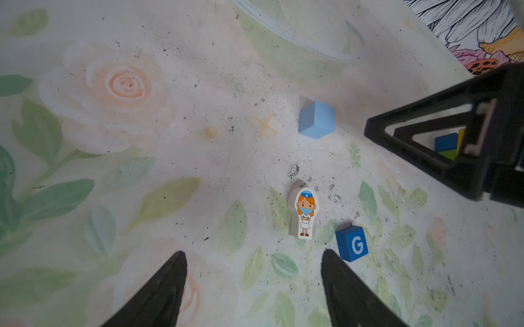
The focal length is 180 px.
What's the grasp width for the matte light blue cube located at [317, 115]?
4.1 cm

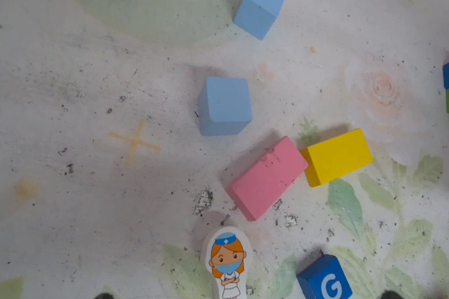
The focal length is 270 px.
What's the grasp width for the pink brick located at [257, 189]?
2.9 cm

